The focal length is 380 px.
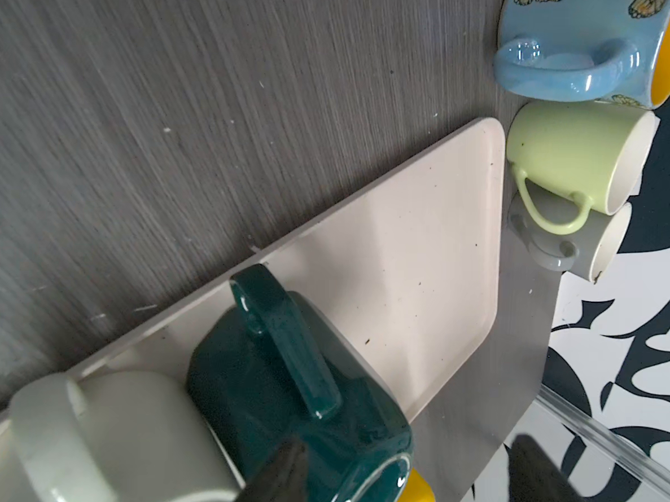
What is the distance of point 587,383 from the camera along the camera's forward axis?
0.725m

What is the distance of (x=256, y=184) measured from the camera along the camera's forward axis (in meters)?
0.211

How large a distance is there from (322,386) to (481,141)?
0.237 m

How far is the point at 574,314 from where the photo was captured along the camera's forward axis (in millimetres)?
659

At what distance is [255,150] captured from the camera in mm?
203

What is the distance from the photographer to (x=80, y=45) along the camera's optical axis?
0.501 feet

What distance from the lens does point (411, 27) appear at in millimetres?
227

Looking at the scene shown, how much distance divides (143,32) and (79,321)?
0.117 metres

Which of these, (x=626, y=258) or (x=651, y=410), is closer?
(x=626, y=258)

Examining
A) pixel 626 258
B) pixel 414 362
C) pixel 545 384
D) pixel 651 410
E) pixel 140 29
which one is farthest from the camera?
pixel 545 384

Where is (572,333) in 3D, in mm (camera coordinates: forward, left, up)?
(686, -475, -154)

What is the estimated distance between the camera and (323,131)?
0.723ft

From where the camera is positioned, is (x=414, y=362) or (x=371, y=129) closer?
(x=371, y=129)

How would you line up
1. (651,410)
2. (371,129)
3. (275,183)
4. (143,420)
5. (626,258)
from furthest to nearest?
(651,410)
(626,258)
(371,129)
(275,183)
(143,420)

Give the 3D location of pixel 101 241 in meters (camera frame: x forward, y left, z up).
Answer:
(0.182, 0.096, 0.004)

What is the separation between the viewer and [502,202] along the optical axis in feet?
1.238

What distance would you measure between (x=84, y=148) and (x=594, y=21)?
0.276m

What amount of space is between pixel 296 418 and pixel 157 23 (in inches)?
6.36

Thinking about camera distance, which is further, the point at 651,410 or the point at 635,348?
the point at 651,410

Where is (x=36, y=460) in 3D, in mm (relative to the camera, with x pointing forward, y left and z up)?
(139, 90, -61)

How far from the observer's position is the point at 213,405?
20.8cm

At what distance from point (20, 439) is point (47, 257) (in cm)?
6.5

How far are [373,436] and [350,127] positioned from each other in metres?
0.159
